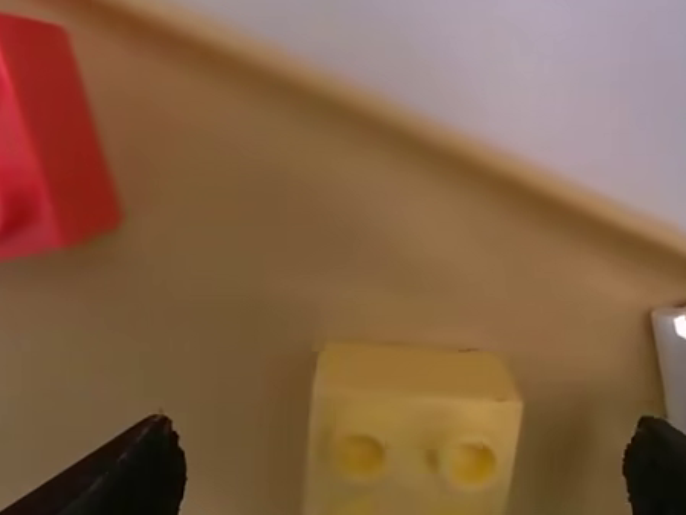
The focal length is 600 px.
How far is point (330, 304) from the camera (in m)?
0.107
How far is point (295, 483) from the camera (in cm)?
11.5
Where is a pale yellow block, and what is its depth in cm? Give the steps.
Position in the image: (413, 427)
Endpoints: (308, 466), (509, 481)
Span in the image = sqrt((509 - 308)^2 + (481 - 466)^2) = 202 px
True span ≈ 3.2 cm
Distance = focal length * true span / span in the image = 600 * 3.2 / 202 = 9.5 cm
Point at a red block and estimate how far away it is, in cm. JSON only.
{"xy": [3, 176], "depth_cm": 8.1}
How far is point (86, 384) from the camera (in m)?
0.109
